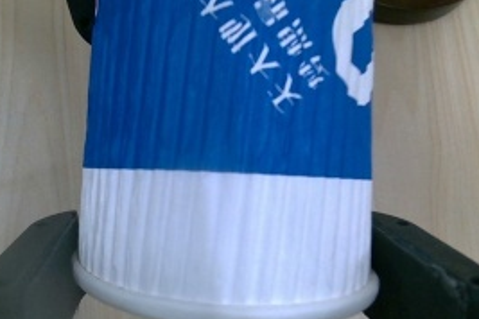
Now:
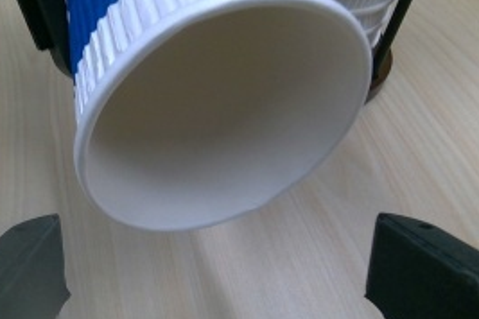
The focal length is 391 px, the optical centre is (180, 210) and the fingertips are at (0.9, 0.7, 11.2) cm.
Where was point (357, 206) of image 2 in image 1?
[388, 148]
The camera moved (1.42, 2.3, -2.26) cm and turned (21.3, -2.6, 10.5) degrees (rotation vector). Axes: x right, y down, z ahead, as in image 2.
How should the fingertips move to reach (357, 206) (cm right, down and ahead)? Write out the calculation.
In image 1: (388, 148)
Lens distortion: small
Without the rotation = (388, 148) rotated by (-21.3, 2.6, -10.5) degrees = (408, 255)
Disparity in x = 408 − 357 = 51 px
Pixels from centre = 408 − 180 = 228 px
Depth = (focal length × move right − pixels from centre × move ahead) / disparity = (391 × 1.42 − 228 × (-2.26)) / 51 = (555.22 − (-515.28)) / 51 = 1070.5 / 51 = 21.0 cm
Right of the camera = (x − centre x) × depth / focal length = (357 − 180) × 21.0 / 391 = 9.5 cm
Down from the camera = (y − centre y) × depth / focal length = (206 − 210) × 21.0 / 391 = -0.2 cm
Offset = (right, down, depth) − fingertips = (9.5, -0.2, 21.0) − (0.9, 0.7, 11.2) = (8.6, -0.9, 9.8) cm
Between the fingers? no
